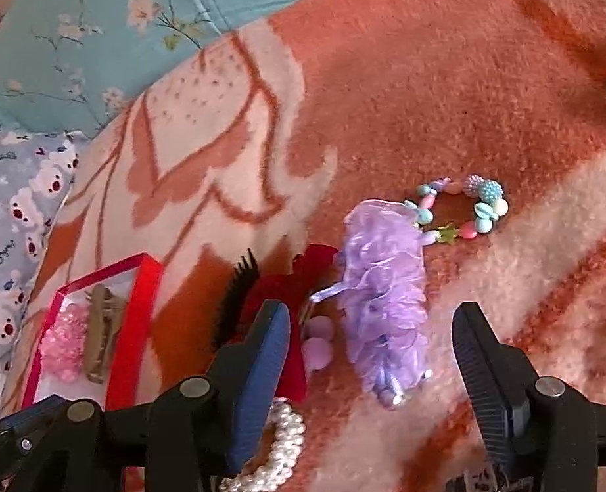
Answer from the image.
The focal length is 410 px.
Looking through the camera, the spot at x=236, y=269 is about 35.3 centimetres away.
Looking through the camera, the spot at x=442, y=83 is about 27.9 centimetres away.
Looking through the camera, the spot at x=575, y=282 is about 15.3 centimetres away.
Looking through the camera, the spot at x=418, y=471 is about 15.5 centimetres away.
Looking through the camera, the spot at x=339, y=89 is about 37.1 centimetres away.
